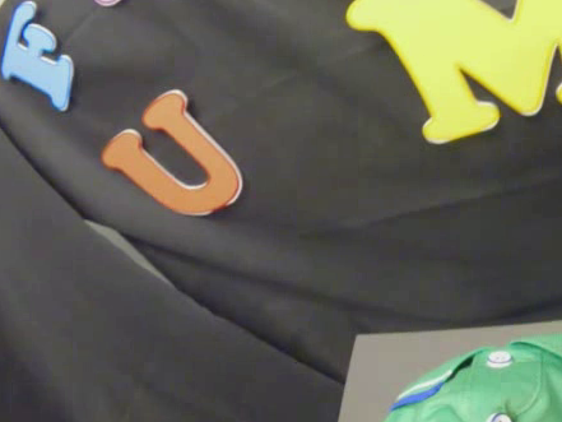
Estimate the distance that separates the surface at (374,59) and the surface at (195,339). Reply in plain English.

Taking depth into account, the surface at (374,59) and the surface at (195,339) are 95.7 cm apart.

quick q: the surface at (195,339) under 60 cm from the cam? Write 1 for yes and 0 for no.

0

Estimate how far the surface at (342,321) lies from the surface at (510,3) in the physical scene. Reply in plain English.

The actual distance between the surface at (510,3) and the surface at (342,321) is close to 103.9 cm.

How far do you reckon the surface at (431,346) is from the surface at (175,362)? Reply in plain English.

The distance of the surface at (431,346) from the surface at (175,362) is about 83.1 cm.

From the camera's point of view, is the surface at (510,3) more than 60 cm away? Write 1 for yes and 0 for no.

0

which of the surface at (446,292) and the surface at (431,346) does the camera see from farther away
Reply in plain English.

Comparing the surface at (446,292) with the surface at (431,346), the object at greater depth is the surface at (446,292).

